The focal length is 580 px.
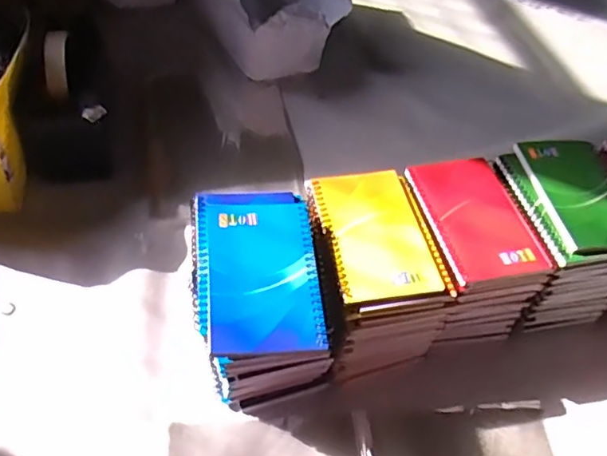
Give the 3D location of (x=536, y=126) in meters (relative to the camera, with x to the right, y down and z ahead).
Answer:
(0.300, -0.131, 0.759)

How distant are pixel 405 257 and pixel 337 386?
0.134m

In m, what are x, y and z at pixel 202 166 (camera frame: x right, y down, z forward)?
(-0.119, -0.072, 0.681)

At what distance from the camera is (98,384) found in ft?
1.606

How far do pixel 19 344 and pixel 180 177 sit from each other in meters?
0.245

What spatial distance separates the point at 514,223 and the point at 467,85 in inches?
13.47

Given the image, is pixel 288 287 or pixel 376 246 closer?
pixel 288 287

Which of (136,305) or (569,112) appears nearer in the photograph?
(136,305)

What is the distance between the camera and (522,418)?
52.0 centimetres

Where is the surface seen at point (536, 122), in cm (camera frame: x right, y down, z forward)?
(30.2, -13.6, 76.3)

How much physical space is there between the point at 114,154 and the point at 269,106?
8.31 inches

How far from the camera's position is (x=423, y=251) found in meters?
0.486

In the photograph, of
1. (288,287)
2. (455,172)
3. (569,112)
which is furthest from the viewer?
(569,112)

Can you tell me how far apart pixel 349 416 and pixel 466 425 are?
0.337ft

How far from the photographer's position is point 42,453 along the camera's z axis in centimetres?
45.6

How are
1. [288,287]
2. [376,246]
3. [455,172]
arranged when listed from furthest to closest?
[455,172], [376,246], [288,287]

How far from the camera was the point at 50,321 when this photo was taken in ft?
1.711

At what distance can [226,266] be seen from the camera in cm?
43.4

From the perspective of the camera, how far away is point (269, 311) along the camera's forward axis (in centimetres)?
41.6

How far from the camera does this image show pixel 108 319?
1.710 ft

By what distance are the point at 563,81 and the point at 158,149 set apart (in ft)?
1.840

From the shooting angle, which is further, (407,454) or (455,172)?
(455,172)

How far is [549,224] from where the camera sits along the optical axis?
1.686 feet
